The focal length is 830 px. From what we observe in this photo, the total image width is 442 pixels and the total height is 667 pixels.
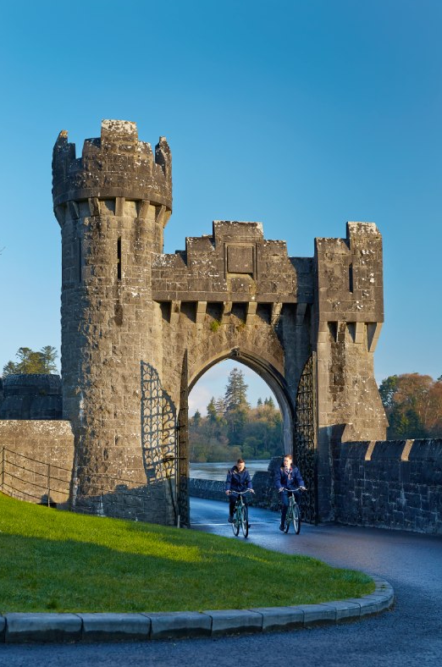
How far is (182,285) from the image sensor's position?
19.2m

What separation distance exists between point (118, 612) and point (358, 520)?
12.2 m

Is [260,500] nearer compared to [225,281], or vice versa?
[225,281]

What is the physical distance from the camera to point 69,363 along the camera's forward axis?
62.1ft

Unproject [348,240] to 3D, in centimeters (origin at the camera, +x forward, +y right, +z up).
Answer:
(2000, 306, 223)

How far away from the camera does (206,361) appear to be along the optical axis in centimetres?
1983

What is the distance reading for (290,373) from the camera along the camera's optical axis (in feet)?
66.4

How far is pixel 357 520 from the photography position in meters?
17.9

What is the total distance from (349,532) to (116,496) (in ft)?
16.9

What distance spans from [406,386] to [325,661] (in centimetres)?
7129

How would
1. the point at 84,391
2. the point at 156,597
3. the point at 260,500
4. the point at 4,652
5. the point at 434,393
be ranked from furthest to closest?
the point at 434,393
the point at 260,500
the point at 84,391
the point at 156,597
the point at 4,652

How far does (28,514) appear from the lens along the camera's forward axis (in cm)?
1328

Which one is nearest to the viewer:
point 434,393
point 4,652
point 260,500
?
point 4,652

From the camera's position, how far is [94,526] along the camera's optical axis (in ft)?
41.8

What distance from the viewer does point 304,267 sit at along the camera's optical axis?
1998 centimetres

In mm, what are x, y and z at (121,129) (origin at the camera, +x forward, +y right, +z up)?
(18910, -2261, 4647)

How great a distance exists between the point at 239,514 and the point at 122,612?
8978mm

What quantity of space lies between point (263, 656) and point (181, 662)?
0.61 meters

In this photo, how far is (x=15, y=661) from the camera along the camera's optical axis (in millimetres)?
5366

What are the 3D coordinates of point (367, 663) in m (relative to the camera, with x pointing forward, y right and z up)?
(5.62, 0.99, -2.22)

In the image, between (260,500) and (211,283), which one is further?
(260,500)

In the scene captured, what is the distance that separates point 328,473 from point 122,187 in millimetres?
8069

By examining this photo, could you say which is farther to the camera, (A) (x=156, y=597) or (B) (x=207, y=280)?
(B) (x=207, y=280)
